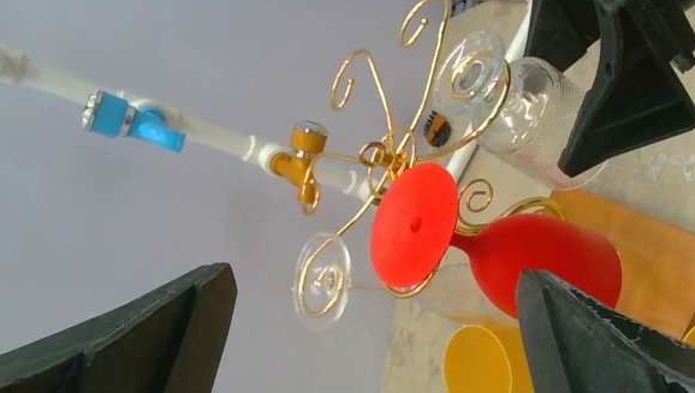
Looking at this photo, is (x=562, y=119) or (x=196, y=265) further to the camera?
(x=196, y=265)

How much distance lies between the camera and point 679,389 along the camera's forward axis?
0.060 m

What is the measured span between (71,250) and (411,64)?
594 mm

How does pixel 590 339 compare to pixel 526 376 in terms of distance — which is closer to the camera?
pixel 590 339

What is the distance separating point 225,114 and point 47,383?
0.676 metres

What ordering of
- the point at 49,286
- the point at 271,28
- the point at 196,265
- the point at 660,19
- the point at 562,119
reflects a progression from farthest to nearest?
the point at 271,28 → the point at 196,265 → the point at 49,286 → the point at 562,119 → the point at 660,19

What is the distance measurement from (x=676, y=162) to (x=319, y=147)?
0.381 metres

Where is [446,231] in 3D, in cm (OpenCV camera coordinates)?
(5.4, 1.9, 27.8)

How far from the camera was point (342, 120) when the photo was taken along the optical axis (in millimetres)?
825

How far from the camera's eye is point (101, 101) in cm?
47.0

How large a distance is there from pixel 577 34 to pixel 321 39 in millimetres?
528

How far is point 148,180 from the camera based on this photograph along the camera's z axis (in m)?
0.672

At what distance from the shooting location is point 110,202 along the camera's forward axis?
0.648m

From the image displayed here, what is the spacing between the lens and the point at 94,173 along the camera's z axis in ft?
2.099

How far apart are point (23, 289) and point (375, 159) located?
451 millimetres

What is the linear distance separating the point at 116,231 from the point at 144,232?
32 millimetres

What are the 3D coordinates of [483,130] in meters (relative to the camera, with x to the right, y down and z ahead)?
(0.079, -0.038, 0.293)

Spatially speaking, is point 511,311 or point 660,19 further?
point 511,311

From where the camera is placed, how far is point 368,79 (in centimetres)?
85.6

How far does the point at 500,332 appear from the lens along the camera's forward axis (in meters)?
0.444

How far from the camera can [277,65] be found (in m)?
0.769

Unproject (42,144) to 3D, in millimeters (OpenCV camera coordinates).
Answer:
(-341, -59, 614)

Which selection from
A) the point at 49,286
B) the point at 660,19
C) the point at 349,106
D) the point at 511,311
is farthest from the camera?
the point at 349,106
